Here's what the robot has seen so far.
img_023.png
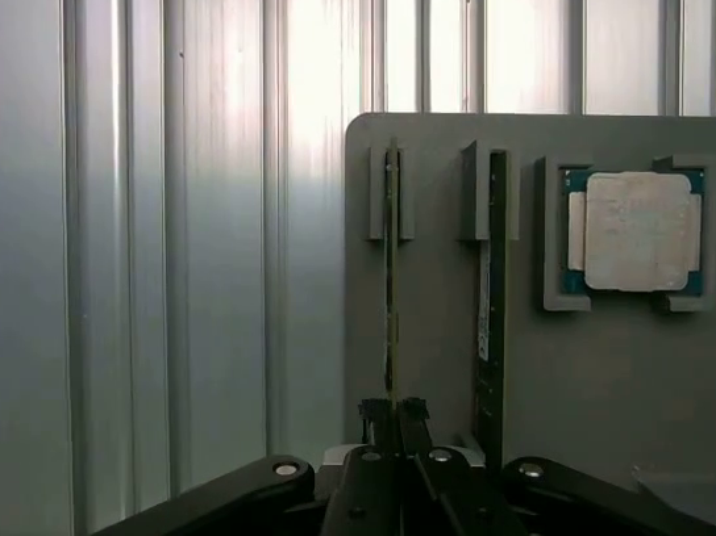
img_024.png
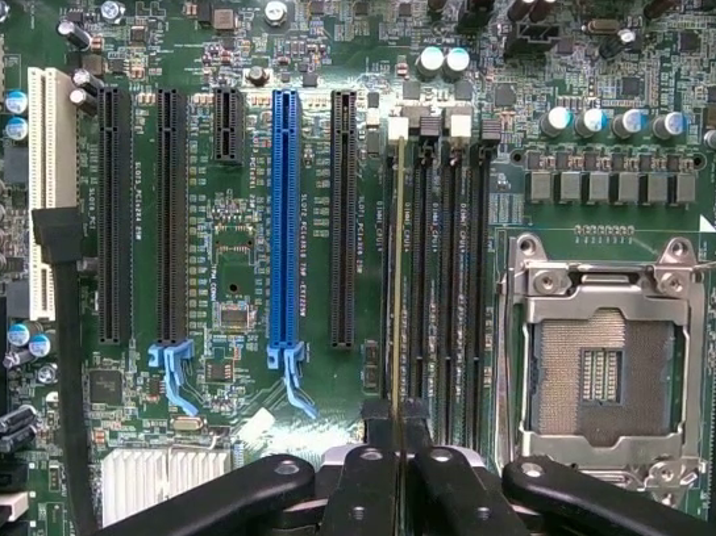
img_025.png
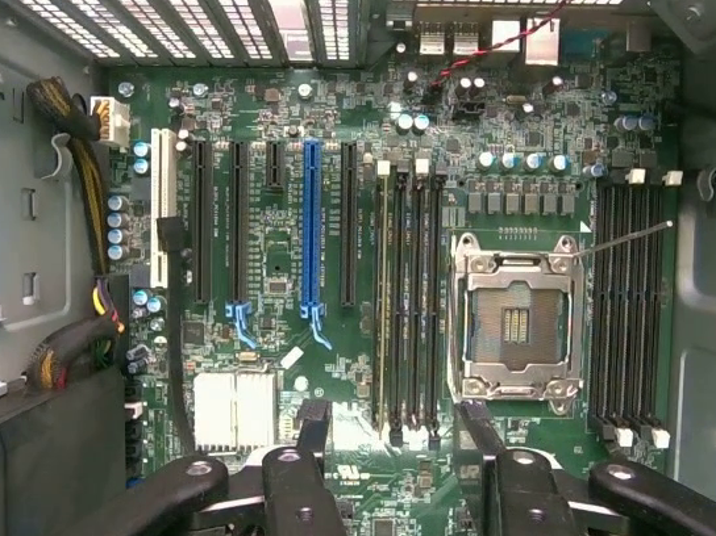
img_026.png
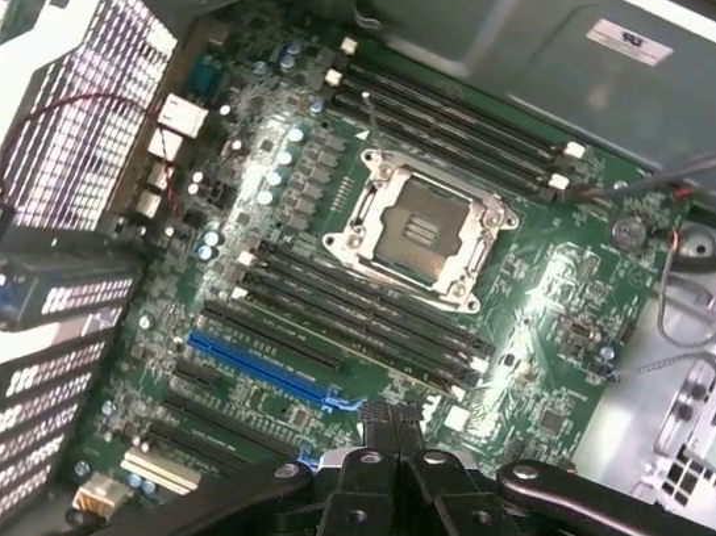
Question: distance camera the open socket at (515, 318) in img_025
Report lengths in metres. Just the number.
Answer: 0.29

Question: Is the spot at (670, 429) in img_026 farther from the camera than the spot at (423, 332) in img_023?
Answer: Yes

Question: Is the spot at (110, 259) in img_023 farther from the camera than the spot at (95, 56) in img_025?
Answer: No

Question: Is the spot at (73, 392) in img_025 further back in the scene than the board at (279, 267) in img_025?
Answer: No

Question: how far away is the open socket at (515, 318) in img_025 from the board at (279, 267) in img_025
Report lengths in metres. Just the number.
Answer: 0.14

